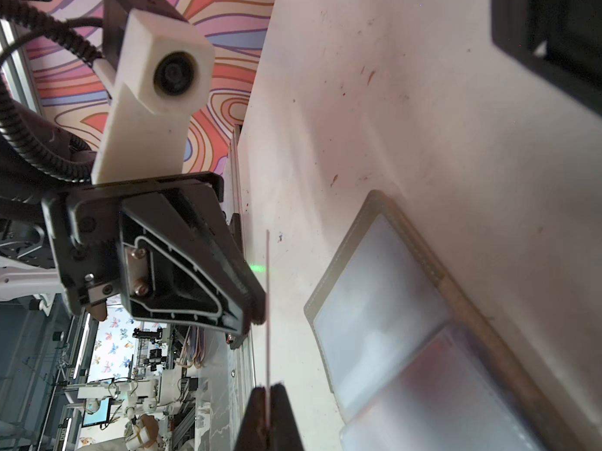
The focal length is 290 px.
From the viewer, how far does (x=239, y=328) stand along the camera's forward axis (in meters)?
0.12

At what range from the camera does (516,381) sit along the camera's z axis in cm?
9.8

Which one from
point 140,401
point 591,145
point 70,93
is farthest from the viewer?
point 140,401

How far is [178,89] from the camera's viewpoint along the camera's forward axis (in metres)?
0.13

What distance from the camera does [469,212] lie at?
119mm

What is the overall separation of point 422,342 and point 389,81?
5.01 inches

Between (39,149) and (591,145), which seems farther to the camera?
(39,149)

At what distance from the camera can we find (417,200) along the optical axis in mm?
143

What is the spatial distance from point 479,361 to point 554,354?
19 mm

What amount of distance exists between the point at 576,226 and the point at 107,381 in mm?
1264

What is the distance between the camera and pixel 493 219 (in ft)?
0.36

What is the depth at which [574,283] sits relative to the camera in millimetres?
89

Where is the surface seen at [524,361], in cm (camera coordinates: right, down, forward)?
(6.9, 4.0, 9.8)

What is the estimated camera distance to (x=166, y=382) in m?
0.96

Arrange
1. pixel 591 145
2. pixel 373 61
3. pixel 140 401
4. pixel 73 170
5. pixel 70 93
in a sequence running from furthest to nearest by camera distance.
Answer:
pixel 140 401 → pixel 70 93 → pixel 373 61 → pixel 73 170 → pixel 591 145

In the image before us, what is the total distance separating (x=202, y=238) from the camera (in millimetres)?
142

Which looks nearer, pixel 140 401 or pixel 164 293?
pixel 164 293

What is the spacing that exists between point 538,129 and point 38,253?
31.1 cm

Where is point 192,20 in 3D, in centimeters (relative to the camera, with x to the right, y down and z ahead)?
(-17.6, -30.9, 46.3)

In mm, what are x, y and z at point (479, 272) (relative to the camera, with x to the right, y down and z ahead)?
(64, 16, 113)

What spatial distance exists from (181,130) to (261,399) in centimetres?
13.7

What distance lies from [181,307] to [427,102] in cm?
14.9
